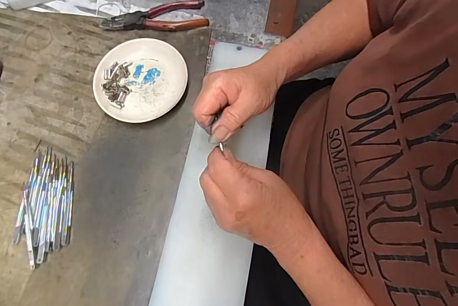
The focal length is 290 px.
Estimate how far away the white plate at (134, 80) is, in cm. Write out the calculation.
Opposite edges: (92, 79), (188, 79)
Physical span ≈ 12.8 cm
Span in pixels = 188 − 92 = 96 px
Depth = focal length × physical span ÷ span in pixels = 290 × 12.8 ÷ 96 = 38.7 cm
